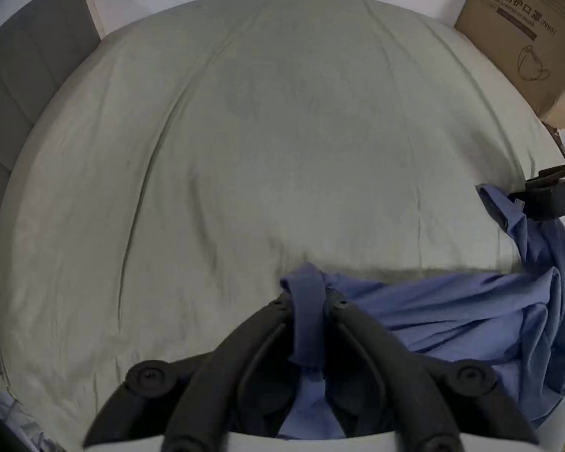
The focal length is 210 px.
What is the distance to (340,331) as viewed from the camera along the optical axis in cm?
7.7

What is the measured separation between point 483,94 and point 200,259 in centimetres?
54.1

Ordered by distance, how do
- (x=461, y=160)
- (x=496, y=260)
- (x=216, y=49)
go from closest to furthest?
(x=496, y=260), (x=461, y=160), (x=216, y=49)

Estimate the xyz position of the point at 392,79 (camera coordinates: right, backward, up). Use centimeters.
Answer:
(15.2, -22.9, 20.7)

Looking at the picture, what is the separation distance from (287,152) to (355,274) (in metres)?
0.120

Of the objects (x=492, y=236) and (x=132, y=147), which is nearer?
(x=492, y=236)

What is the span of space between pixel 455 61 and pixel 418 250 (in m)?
0.492

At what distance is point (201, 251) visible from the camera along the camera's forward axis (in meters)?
0.161

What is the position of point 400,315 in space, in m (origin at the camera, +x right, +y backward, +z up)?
(0.090, -0.145, -0.074)

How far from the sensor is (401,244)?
0.158 metres

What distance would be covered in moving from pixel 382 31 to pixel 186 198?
505 millimetres

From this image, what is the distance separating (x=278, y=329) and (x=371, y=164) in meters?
0.165

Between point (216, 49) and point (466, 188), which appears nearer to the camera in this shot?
point (466, 188)

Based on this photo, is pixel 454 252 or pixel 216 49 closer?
pixel 454 252

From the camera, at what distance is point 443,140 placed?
19.3 centimetres

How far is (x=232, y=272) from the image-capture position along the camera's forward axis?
15.6 centimetres

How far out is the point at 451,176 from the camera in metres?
0.177

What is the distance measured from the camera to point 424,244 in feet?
0.515

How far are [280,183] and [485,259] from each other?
0.217 meters

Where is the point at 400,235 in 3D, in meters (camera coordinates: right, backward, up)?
(0.097, -0.160, -0.009)

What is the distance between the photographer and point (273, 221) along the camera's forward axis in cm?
16.7

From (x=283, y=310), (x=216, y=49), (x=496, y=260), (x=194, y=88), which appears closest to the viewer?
(x=283, y=310)

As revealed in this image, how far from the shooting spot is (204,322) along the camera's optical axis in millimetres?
144
